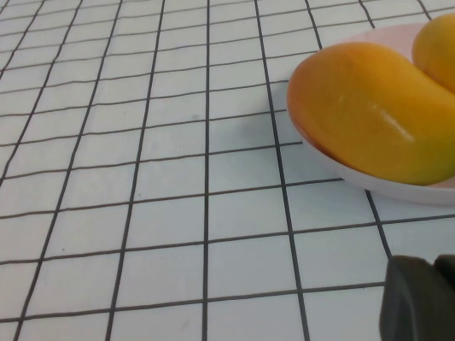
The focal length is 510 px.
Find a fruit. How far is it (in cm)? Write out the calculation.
Pixel: (360, 102)
Edge pixels: (348, 165), (417, 69)
Span in pixels = sqrt((417 - 348)^2 + (165 - 69)^2) = 118 px
Physical span: about 6.6 cm
Depth = focal length * physical span / span in pixels = 510 * 6.6 / 118 = 28.5 cm
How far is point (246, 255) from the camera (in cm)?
29.0
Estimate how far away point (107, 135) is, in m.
0.399
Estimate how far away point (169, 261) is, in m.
0.296
